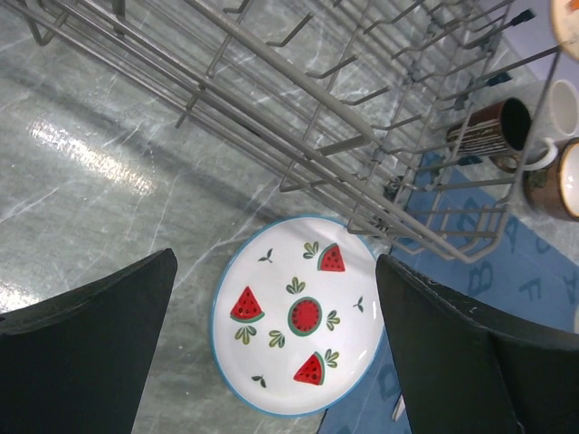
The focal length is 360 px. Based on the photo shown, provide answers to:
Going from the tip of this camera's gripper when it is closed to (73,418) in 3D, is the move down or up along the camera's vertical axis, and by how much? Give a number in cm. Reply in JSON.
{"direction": "down", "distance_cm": 3.0}

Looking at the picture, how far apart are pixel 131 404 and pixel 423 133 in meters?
0.452

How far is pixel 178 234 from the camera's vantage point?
33.0 centimetres

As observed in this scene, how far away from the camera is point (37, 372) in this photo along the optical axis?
0.231ft

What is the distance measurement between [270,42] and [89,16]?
0.226 m

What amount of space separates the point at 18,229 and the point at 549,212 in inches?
26.34

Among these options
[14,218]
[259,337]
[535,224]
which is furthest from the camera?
[535,224]

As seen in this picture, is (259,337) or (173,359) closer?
(173,359)

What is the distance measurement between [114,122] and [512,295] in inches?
23.06

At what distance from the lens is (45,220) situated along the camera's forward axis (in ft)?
0.932

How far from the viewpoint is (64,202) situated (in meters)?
0.290

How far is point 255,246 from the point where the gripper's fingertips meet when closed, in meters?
0.205

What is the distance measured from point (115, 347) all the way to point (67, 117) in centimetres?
26.4

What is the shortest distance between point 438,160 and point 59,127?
0.438 metres

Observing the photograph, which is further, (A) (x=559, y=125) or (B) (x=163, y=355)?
(A) (x=559, y=125)

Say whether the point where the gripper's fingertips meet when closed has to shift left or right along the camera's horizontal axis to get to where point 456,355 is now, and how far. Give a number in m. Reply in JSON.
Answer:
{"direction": "right", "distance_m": 0.043}

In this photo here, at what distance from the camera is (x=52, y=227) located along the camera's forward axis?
0.286 meters

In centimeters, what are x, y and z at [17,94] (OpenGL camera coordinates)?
(-21.5, 9.9, -27.8)

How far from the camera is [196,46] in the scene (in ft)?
1.122

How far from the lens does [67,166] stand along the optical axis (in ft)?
0.957

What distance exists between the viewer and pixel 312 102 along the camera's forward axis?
39.9cm

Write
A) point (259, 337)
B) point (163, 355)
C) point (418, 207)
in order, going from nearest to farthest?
point (163, 355)
point (259, 337)
point (418, 207)

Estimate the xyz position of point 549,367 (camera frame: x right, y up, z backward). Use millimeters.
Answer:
(38, -21, -50)

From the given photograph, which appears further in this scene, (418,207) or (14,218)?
(418,207)

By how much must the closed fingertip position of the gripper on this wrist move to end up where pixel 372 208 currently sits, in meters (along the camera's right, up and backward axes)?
(0.068, 0.026, -0.113)

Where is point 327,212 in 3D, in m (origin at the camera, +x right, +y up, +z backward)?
(0.044, 0.007, -0.404)

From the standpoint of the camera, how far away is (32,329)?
0.229 feet
